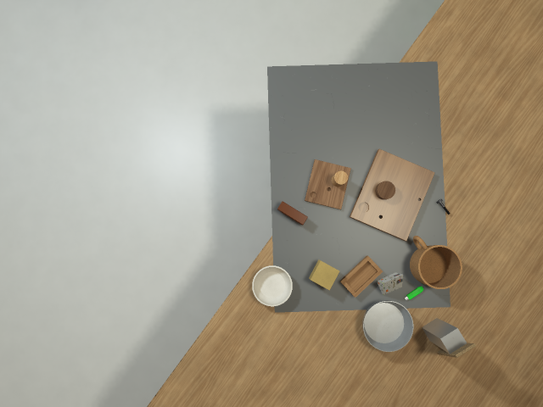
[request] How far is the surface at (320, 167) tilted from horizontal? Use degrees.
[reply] 0
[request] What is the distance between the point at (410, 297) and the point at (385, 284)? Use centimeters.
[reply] 9
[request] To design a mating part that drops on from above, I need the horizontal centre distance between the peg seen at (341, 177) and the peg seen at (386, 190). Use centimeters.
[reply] 11
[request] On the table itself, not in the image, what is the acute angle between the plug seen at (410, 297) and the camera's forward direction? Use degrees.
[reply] 57
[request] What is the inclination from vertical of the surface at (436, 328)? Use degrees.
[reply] 0
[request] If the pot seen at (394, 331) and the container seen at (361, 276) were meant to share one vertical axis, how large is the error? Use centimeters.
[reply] 12
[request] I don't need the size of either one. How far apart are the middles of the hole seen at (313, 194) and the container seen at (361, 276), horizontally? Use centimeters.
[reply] 22
